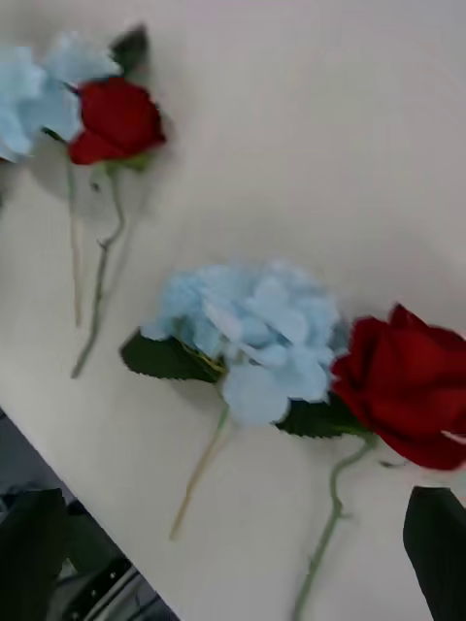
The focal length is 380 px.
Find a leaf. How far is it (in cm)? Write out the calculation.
Location: (169, 359)
Edge pixels: (167, 377), (175, 338)
Size in the image = sqrt((175 - 167)**2 + (377 - 338)**2) = 40 px
True size ~ 3.2 cm
Depth = focal length * true size / size in the image = 380 * 3.2 / 40 = 30.4 cm
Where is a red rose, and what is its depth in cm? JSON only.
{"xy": [408, 382], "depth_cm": 19.6}
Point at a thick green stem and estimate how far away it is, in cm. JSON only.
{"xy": [337, 507], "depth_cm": 28.5}
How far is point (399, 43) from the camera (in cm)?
25.2
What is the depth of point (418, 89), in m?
0.247
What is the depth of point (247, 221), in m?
0.317
